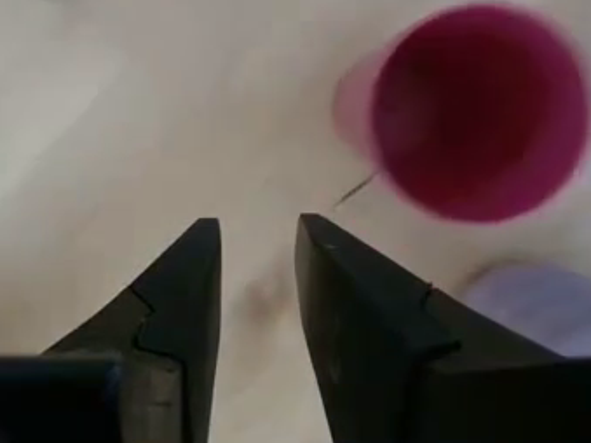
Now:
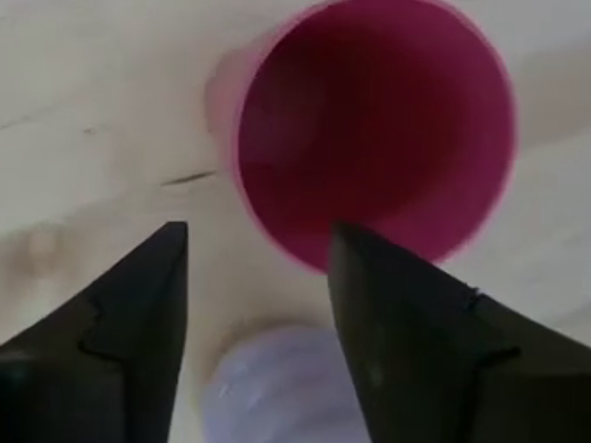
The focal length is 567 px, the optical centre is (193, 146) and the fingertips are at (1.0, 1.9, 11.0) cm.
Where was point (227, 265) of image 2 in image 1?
[414, 245]
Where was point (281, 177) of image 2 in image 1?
[424, 157]
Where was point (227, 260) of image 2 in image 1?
[412, 241]
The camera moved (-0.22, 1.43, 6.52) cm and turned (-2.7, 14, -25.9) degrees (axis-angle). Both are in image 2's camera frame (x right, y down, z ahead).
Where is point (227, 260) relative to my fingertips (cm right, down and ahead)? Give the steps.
Same point in image 1: (412, 241)
Lens distortion: small, but the parallax is too slight for a reliable depth
Depth ~ 28.5 cm
Right of the camera = (x - centre x) * depth / focal length = (227 - 193) * 28.5 / 567 = 1.7 cm
Down from the camera = (y - centre y) * depth / focal length = (260 - 146) * 28.5 / 567 = 5.7 cm
From the fingertips = (right, down, depth) - fingertips = (1.7, 5.7, 28.5) - (1.0, 1.9, 11.0) = (0.7, 3.8, 17.5) cm
If I closed now, would that point be between the fingertips? no
